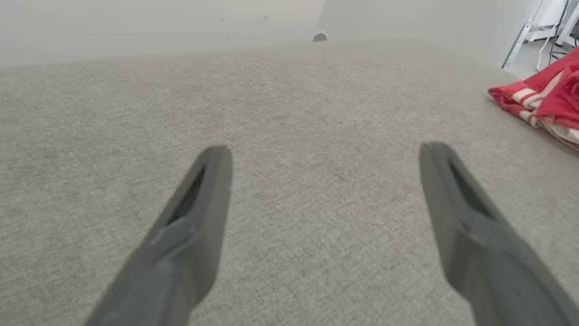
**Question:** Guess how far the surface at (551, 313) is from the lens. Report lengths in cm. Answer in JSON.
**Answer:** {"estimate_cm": 6.5}

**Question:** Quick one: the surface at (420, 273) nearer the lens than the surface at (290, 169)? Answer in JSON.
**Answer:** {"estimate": true}

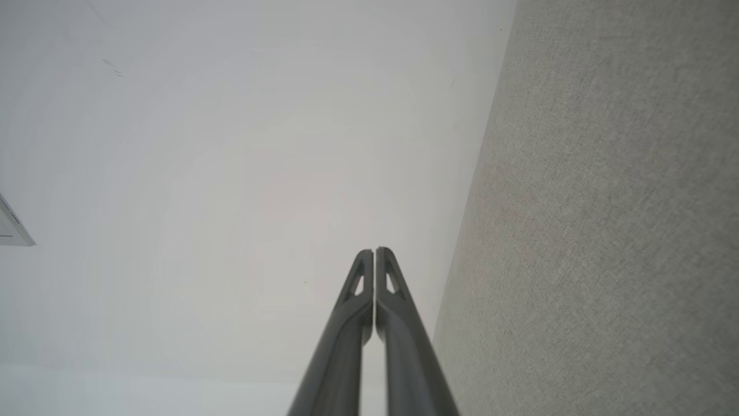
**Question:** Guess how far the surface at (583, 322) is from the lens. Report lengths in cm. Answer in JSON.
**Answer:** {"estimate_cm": 17.4}

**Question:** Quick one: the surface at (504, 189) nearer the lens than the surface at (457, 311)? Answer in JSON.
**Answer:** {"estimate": true}

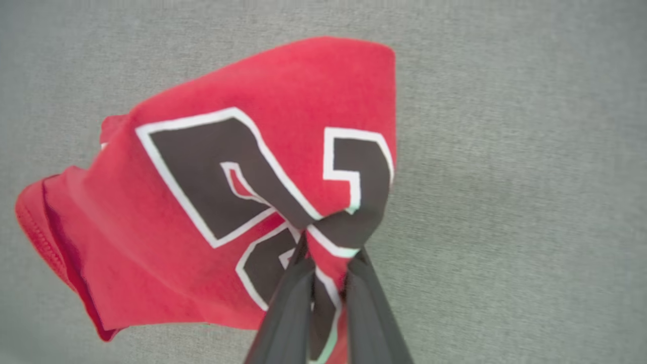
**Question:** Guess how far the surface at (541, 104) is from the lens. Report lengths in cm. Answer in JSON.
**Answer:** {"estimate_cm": 15.3}

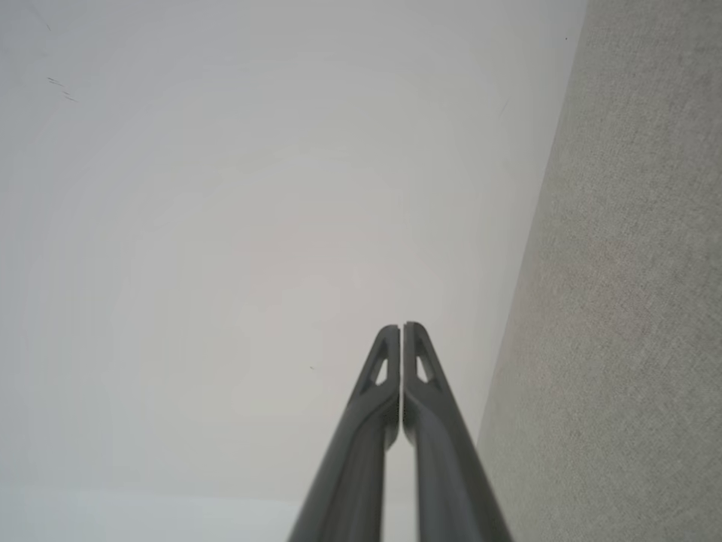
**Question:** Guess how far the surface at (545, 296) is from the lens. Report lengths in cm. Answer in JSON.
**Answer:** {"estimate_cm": 31.2}

